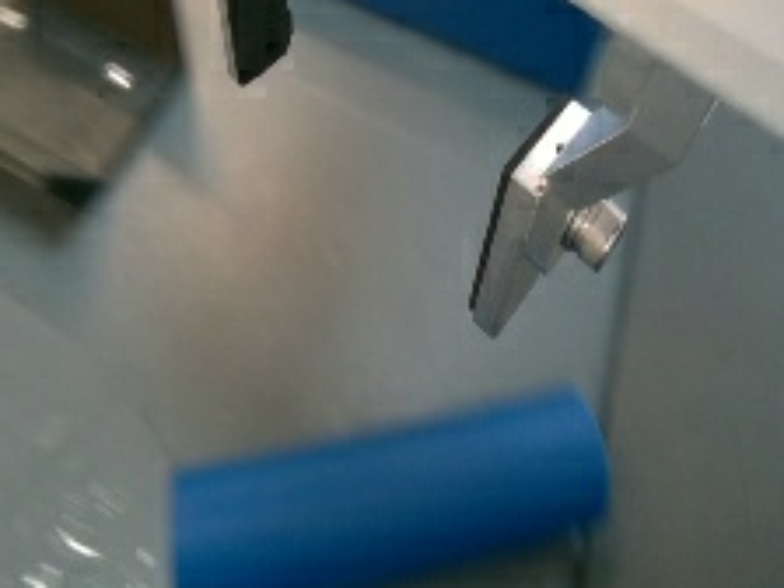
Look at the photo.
Question: What is the longest dimension of the smooth blue cylinder at (x=285, y=533) in millimeters? Answer in a sentence.
Answer: Along its longest axis, the smooth blue cylinder at (x=285, y=533) measures 147 millimeters.

